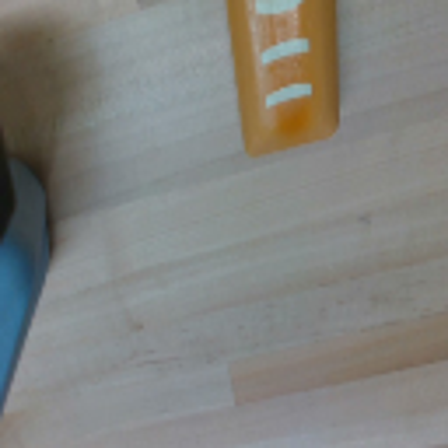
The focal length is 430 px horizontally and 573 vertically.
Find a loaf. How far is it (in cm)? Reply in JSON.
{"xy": [285, 71], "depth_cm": 18.7}
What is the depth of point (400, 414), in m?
0.326
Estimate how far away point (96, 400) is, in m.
0.313
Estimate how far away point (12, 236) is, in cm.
17.3
